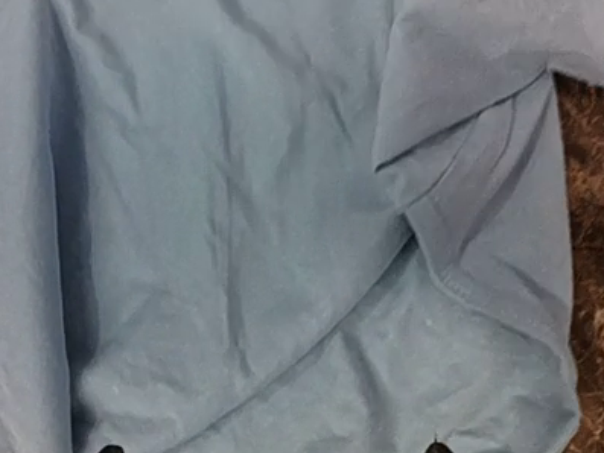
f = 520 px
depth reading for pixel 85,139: 22 centimeters
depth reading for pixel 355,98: 21 centimeters
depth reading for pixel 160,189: 21 centimeters
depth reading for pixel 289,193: 21 centimeters
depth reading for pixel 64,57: 22 centimeters
